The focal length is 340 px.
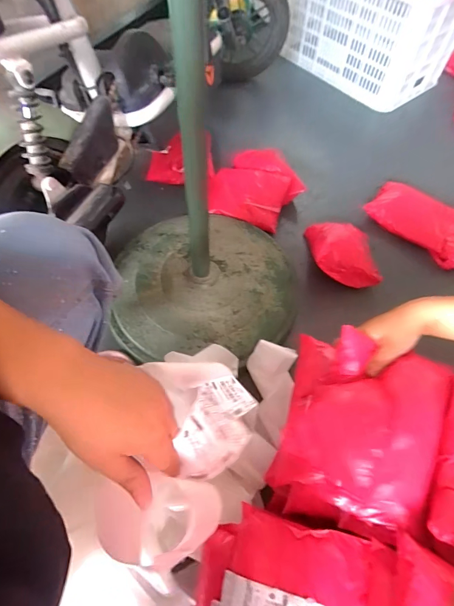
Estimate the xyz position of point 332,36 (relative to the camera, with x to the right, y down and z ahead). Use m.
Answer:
(0.412, -1.035, 1.283)

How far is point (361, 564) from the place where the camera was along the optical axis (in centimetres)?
40.5

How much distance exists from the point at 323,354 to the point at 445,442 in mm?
198

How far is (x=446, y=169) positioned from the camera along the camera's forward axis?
1.37 m

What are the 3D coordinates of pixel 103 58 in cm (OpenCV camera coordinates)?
(-30.3, -60.3, 83.9)

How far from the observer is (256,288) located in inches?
30.05

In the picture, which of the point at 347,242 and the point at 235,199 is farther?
the point at 235,199

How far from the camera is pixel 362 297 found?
2.951 ft

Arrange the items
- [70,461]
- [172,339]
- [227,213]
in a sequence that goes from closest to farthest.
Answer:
[70,461] < [172,339] < [227,213]

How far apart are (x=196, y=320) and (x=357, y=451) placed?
410mm

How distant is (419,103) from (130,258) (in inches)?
51.12

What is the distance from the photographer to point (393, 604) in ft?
1.26

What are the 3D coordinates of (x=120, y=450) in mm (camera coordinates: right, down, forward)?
(-74, 103, 242)

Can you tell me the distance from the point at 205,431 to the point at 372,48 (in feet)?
4.76

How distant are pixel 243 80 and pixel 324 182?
652mm

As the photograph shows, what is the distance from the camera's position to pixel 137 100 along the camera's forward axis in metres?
0.73

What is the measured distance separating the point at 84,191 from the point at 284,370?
0.53 metres

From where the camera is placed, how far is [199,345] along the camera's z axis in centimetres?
70.5

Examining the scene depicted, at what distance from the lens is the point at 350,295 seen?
90.3 cm

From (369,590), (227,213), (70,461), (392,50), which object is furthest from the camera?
(392,50)

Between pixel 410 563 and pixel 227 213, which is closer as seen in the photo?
pixel 410 563

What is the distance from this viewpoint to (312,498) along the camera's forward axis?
0.47 meters

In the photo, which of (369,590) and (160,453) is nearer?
(160,453)
